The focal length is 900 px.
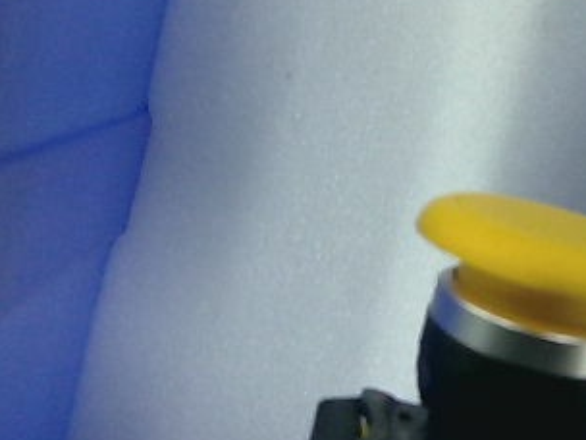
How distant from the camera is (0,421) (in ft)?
0.63

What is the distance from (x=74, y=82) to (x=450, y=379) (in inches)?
3.68

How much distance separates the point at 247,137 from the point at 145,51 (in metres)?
0.04

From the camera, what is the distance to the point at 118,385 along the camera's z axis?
0.25 meters

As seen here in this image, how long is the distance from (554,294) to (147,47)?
0.428ft

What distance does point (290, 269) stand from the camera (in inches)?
9.65

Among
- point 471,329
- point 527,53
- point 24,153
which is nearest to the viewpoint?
point 471,329

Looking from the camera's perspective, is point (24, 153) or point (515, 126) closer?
point (24, 153)

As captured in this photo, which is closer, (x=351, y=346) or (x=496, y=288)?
(x=496, y=288)

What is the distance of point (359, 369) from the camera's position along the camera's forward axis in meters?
0.25

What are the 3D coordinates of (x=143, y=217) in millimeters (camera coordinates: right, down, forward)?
(-39, -1, 246)

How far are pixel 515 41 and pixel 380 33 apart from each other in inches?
1.41

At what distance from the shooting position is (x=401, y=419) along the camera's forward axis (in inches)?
5.92

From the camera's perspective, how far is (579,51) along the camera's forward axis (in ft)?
0.75

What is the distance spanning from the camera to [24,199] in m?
0.17

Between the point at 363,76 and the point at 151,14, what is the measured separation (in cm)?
5.6

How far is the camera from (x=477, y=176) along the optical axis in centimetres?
23.6

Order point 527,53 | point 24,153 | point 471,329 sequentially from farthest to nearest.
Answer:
point 527,53
point 24,153
point 471,329

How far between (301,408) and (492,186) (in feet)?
0.26

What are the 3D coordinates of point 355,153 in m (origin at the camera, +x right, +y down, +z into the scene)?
(0.017, -0.018, 0.238)

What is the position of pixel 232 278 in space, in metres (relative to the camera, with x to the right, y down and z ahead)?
(-0.016, 0.016, 0.247)

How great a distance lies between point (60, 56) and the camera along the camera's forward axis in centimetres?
16.9
